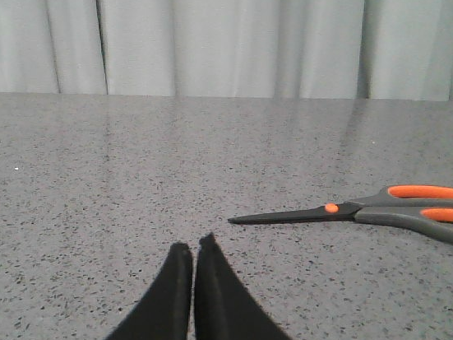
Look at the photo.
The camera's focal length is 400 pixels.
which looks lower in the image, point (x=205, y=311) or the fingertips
point (x=205, y=311)

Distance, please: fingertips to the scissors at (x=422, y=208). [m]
about 0.265 m

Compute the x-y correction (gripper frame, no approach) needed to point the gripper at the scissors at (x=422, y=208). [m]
right: 0.178 m; down: 0.076 m

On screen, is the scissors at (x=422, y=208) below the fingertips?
no

